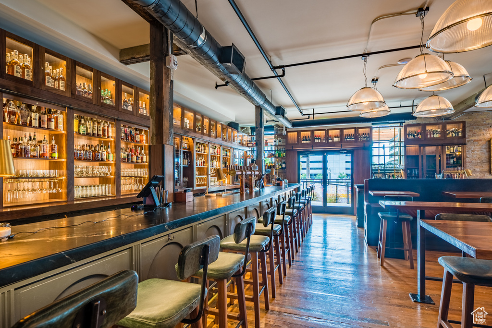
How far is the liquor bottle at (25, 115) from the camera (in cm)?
327.1
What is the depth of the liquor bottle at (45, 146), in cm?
346.5
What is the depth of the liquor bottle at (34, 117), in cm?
337.1
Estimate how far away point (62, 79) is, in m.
3.510
